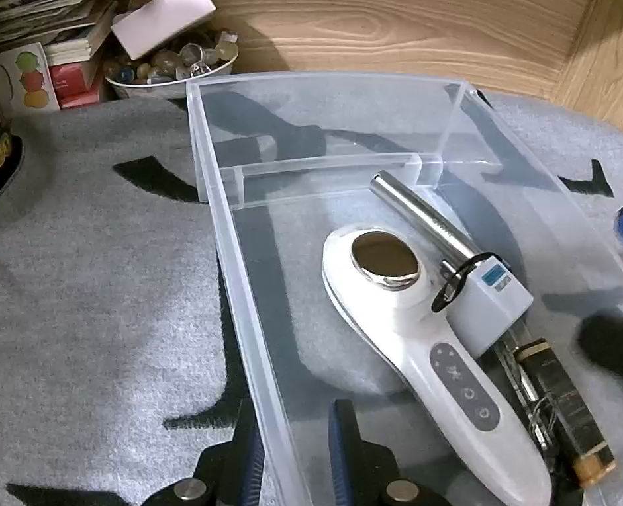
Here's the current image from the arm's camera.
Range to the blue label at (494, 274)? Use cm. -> 16 centimetres.
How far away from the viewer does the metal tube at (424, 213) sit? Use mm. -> 215 millimetres.
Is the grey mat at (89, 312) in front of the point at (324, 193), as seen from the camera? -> Yes.
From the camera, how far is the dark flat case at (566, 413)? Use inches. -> 6 inches.
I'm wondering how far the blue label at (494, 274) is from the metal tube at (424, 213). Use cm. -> 6 centimetres.
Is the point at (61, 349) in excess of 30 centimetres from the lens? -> No.
